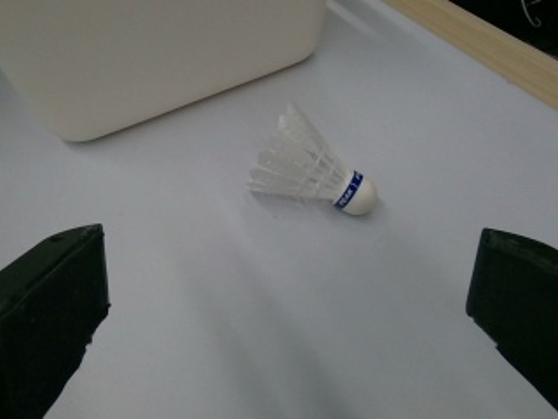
(1) what depth is the wooden strip at <517, 60> at
Measure in cm.
Solution: 39.2
(2) What's the distance to the white plastic bin at <143, 60> from the camera position, in cm?
Solution: 24.6
(3) What depth does the camera see pixel <475, 325> at, in cm?
Solution: 21.6
(4) ok so pixel <360, 27> and the white shuttlecock at <314, 170>, which one is further away from the camera in this shot
Solution: pixel <360, 27>
(5) pixel <129, 243> vs pixel <370, 390>, which is further away
Solution: pixel <129, 243>
